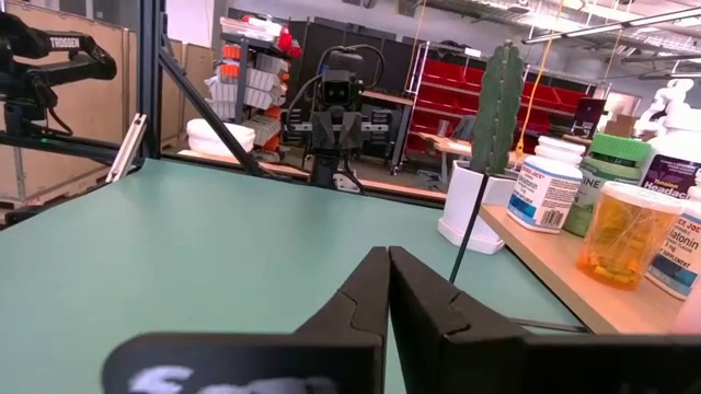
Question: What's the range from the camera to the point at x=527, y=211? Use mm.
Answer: 331 mm.

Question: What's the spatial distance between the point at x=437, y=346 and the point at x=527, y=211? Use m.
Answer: 0.309 m.

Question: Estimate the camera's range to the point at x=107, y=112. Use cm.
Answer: 240.3 cm.

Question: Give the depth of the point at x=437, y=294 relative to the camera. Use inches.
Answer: 2.8 in.

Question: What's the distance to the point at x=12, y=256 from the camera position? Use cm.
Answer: 37.1 cm.

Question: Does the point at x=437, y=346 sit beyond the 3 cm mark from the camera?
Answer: Yes.

